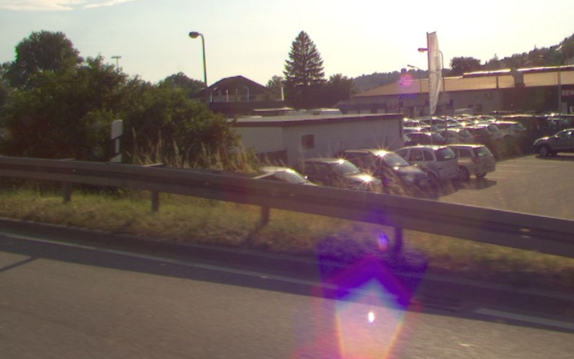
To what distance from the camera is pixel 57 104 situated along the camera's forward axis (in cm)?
1488

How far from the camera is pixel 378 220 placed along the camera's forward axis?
6.30 metres

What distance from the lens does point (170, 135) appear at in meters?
15.6

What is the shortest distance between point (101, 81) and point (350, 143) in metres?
15.1

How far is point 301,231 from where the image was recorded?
7163 millimetres

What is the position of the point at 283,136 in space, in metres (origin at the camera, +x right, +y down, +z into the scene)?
(-0.07, -1.65, 25.65)

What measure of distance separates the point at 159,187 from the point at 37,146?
7.30m

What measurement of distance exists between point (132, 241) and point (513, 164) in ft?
95.7

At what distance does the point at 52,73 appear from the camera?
15.5 meters

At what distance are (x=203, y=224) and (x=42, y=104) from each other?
842cm

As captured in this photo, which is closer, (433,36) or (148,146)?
(148,146)

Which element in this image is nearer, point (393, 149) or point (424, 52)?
point (393, 149)

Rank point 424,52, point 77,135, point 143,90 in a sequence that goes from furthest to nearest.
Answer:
1. point 424,52
2. point 143,90
3. point 77,135

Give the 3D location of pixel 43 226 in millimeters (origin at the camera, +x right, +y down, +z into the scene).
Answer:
(-3112, 548, 9034)

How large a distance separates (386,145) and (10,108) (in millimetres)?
17870

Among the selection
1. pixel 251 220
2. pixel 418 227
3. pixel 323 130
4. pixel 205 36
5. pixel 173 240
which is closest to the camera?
pixel 418 227

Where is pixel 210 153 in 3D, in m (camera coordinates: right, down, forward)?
(-1.56, -0.55, 13.82)

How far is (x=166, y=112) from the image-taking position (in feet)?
45.6

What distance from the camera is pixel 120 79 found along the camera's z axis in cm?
1520

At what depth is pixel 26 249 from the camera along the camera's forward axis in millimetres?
8028

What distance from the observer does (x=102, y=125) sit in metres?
13.8

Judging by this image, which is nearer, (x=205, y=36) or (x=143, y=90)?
(x=143, y=90)

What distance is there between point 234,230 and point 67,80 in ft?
29.0
